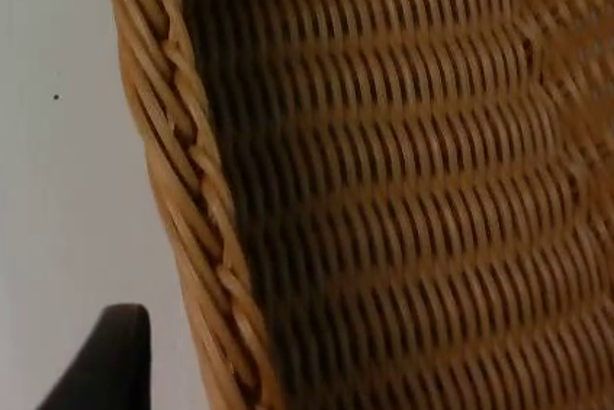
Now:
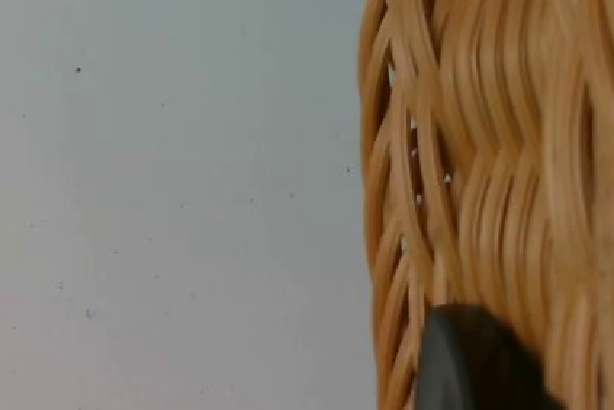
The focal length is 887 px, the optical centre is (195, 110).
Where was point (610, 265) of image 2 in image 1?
moved
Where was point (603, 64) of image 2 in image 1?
moved
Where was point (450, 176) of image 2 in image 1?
moved
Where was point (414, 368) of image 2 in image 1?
on the gripper
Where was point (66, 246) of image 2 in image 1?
[72, 312]
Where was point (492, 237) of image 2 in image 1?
moved
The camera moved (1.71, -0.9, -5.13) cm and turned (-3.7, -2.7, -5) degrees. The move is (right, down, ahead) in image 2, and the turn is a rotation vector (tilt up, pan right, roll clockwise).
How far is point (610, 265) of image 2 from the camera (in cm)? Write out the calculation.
Same point in image 1: it moved, so can't triangulate
Depth ≈ 8.2 cm
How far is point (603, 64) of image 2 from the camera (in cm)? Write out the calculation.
Same point in image 1: it moved, so can't triangulate
Depth ≈ 8.3 cm
